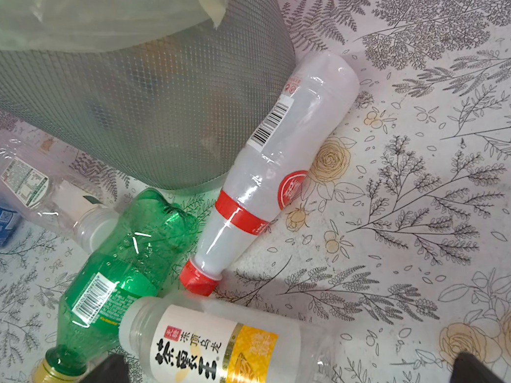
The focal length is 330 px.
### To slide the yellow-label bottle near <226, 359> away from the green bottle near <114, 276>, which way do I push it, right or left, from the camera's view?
Right.

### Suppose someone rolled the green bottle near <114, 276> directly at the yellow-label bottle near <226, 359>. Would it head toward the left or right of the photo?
Right.

